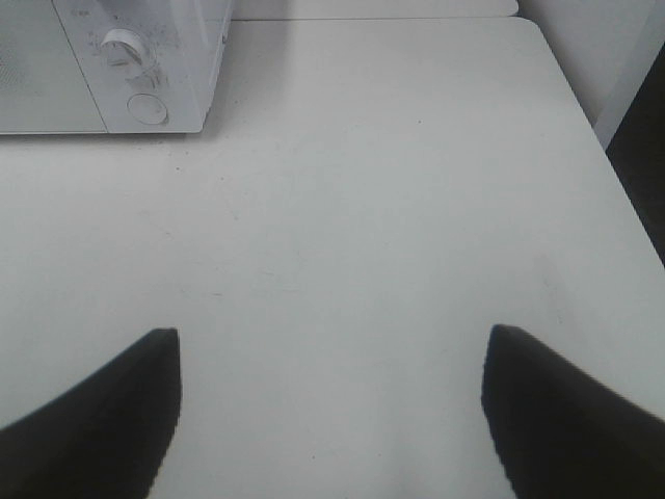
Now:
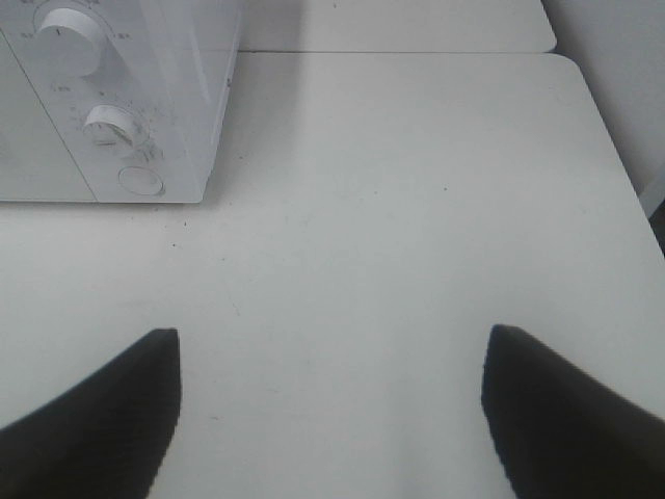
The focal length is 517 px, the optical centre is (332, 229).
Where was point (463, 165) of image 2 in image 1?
[436, 104]
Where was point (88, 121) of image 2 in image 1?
[104, 41]
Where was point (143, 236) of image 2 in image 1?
[150, 162]
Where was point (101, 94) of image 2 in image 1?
[115, 17]
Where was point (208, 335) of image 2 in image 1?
[209, 235]
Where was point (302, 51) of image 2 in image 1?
[290, 19]
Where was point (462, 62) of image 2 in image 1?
[435, 25]
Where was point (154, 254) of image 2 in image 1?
[160, 175]
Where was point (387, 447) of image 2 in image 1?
[368, 313]
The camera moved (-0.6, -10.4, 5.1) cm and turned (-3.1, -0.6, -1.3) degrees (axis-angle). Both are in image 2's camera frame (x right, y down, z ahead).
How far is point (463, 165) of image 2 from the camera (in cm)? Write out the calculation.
Match in image 1: (436, 104)
Lens distortion: small
With the camera's turn undone = (436, 104) rotated by (3.1, 0.6, 1.3) degrees = (446, 76)
Parallax in y = 76 - 165 = -89 px
Pixels from centre = 76 - 229 = -153 px
Depth = (focal length * move down - pixels from centre * move ahead) / parallax = (517 * (-10.4) - (-153) * 5.1) / (-89) = (-5376.8 - (-780.3)) / (-89) = -4596.5 / (-89) = 51.6 cm
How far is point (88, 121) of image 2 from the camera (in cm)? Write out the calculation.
Match in image 1: (104, 41)
Lens distortion: small
With the camera's turn undone = (104, 41) rotated by (3.1, 0.6, 1.3) degrees = (110, 4)
Parallax in y = 4 - 121 = -117 px
Pixels from centre = 4 - 229 = -225 px
Depth = (focal length * move down - pixels from centre * move ahead) / parallax = (517 * (-10.4) - (-225) * 5.1) / (-117) = (-5376.8 - (-1147.5)) / (-117) = -4229.3 / (-117) = 36.1 cm
